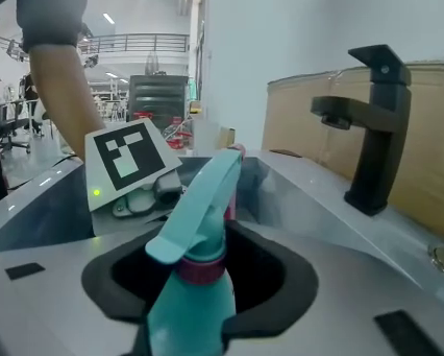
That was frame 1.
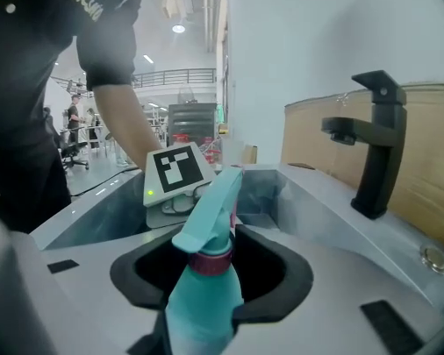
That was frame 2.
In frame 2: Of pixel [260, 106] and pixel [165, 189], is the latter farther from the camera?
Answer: no
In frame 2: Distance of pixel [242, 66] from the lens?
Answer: roughly 113.4 cm
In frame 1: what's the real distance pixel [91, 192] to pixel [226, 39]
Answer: roughly 138.6 cm
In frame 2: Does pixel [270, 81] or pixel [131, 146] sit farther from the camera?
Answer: pixel [270, 81]
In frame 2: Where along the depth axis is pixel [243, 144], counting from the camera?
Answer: roughly 119.4 cm
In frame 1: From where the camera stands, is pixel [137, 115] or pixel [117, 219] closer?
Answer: pixel [117, 219]
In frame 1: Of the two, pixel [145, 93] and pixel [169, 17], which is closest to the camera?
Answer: pixel [145, 93]
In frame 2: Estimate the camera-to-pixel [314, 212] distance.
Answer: roughly 20.2 cm
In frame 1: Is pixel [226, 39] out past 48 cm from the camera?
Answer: yes
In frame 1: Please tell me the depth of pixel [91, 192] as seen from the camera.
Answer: roughly 11.5 cm
